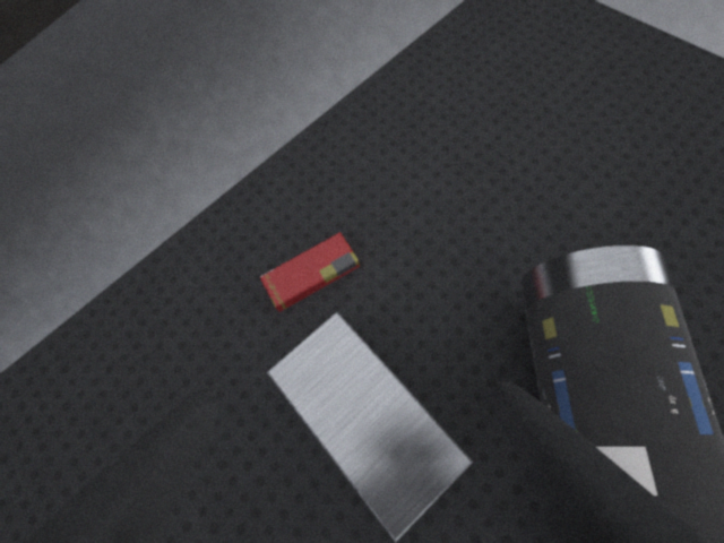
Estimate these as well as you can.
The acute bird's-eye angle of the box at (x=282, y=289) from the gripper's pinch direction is 28 degrees.
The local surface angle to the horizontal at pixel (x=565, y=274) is 41 degrees.
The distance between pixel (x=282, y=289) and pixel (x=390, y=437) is 4 inches.
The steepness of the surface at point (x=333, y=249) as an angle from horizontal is 0 degrees.
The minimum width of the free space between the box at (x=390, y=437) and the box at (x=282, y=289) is 1 inch.
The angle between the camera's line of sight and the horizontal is 66 degrees.
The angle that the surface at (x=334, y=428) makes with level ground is 0 degrees.
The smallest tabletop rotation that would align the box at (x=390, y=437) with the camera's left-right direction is 49 degrees.
